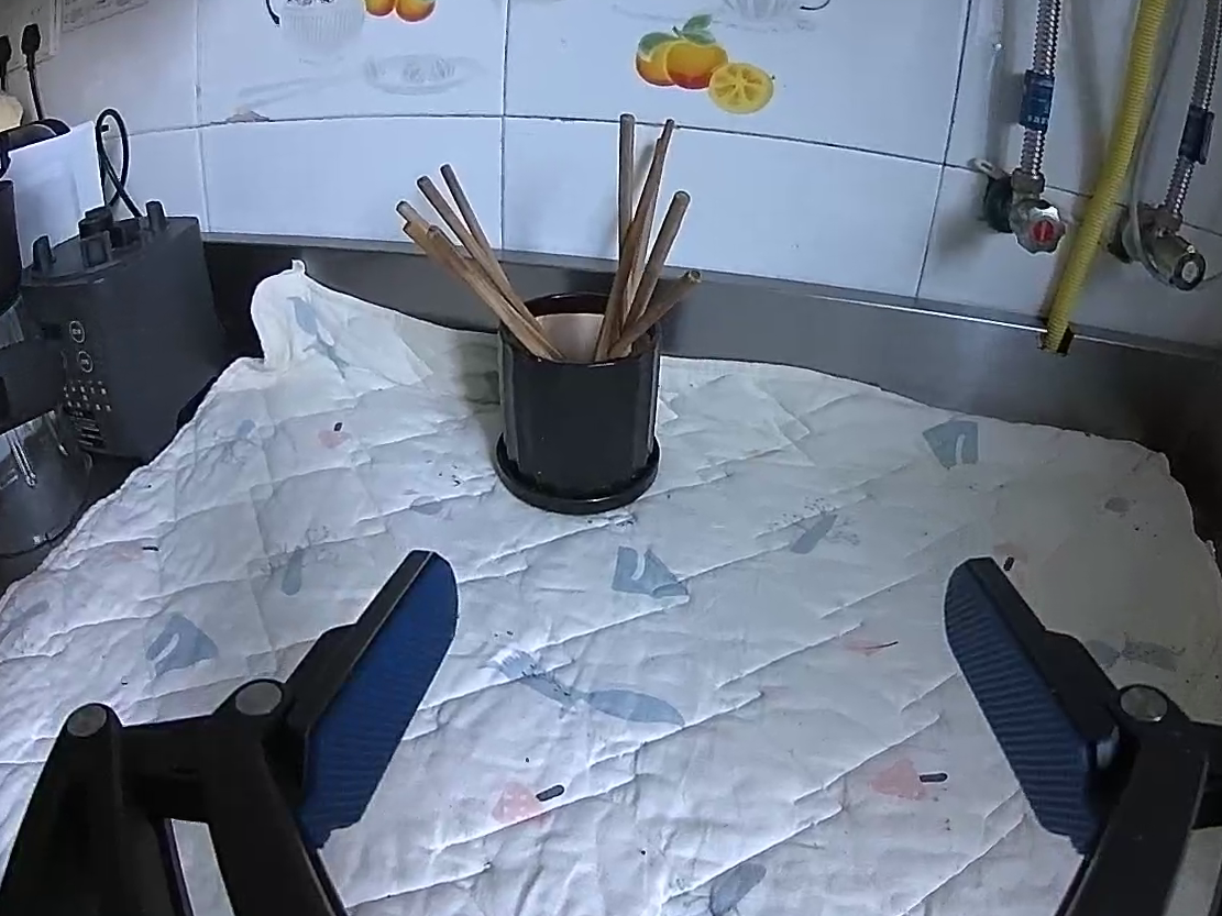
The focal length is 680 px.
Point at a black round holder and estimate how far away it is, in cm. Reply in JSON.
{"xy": [580, 426], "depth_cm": 40.2}
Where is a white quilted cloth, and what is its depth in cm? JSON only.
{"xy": [702, 779], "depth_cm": 26.9}
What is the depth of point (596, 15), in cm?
43.3
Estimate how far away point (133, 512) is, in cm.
34.6
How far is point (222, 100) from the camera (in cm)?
47.1
